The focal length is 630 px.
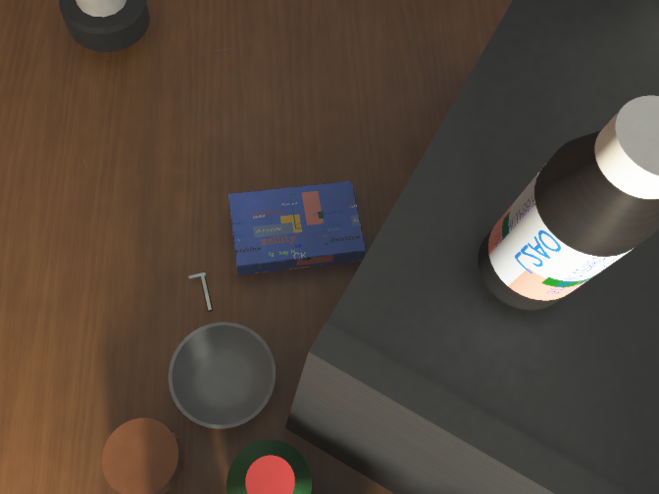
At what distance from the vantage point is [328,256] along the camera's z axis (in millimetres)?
566

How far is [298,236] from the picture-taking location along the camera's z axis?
0.57 meters

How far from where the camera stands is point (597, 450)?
0.27 m

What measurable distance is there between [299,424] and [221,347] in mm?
111

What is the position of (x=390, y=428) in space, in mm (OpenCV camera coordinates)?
(31, 91, 318)

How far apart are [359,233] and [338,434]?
0.21 metres

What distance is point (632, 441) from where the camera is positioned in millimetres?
273

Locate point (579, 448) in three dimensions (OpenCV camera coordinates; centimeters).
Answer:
(10.5, 8.5, 26.9)

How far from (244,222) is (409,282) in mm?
302

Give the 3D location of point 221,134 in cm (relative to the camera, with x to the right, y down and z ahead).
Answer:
(-10.9, -11.3, 63.0)

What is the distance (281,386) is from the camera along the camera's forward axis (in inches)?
21.27

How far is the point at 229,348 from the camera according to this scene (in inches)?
21.33

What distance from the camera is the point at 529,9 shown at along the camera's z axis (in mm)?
362

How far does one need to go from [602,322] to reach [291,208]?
0.33m

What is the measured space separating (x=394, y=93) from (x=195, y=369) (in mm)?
352

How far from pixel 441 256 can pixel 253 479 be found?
0.19 meters

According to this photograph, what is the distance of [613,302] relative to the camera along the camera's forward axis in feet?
0.97

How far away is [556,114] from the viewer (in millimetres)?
336
